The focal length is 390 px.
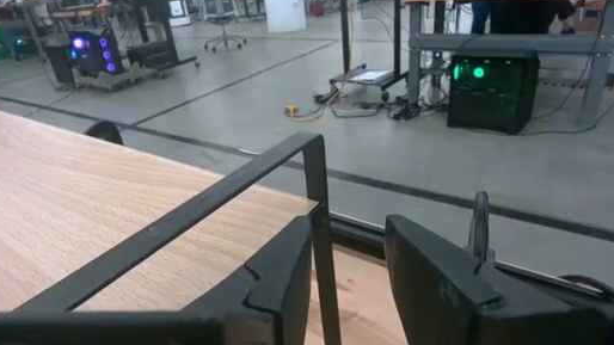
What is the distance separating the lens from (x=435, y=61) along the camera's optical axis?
8.963 feet

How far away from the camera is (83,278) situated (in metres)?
0.096

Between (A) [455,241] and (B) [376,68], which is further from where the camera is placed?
(B) [376,68]

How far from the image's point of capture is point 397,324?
286mm

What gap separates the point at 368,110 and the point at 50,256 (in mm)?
2949

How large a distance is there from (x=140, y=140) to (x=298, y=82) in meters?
1.603

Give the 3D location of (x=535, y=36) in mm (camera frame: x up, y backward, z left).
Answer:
(807, -2243, -1355)

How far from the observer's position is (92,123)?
11.011 ft

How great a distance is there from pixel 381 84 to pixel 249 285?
3247 millimetres

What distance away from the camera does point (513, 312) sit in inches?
2.21

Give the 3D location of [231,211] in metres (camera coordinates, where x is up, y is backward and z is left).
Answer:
(-0.018, -0.175, 0.034)

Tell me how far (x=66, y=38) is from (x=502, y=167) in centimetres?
451.8

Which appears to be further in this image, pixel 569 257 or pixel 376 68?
pixel 376 68

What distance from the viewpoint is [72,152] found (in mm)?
258

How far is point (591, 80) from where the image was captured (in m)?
2.228

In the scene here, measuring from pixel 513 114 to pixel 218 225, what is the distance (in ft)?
8.397

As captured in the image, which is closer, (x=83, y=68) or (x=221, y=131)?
(x=221, y=131)

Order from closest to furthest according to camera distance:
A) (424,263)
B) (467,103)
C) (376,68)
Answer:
(424,263) < (467,103) < (376,68)

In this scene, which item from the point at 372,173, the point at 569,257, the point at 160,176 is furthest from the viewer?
the point at 372,173

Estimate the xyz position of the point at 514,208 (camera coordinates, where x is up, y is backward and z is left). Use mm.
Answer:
(-161, -1740, -937)

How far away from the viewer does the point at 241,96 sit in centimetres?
361.5

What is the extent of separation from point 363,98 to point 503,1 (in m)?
1.197

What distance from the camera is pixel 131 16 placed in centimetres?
444.9
